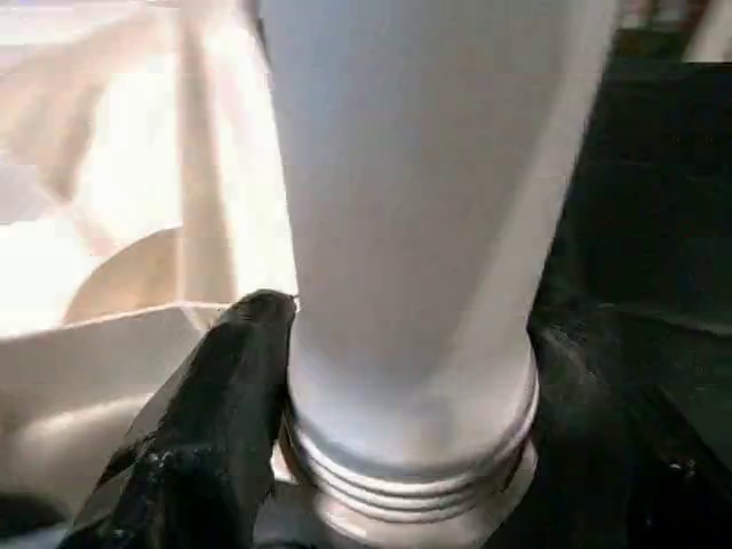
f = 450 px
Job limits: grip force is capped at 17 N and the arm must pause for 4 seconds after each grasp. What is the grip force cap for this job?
17 N
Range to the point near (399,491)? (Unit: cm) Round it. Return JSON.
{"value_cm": 8}
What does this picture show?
A close-up of a pale grey, smooth, rounded object with ridged rings at its lower end, between two dark gripper fingers.
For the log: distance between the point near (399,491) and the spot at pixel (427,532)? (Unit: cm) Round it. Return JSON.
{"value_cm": 1}
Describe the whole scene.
A large, pale, tube-like object with rings near its bottom end fills the middle of the view, with a black gripper finger on either side. Bright white and cream shapes are behind it on the left, and the right side is mostly very dark. The image is blurry and the left background is overexposed.
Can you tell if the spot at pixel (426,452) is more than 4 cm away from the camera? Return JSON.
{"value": true}
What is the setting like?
The setting is unclear, with bright, pale shapes on the left and a dark area on the right.
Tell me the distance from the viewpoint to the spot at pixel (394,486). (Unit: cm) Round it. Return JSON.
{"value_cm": 8}
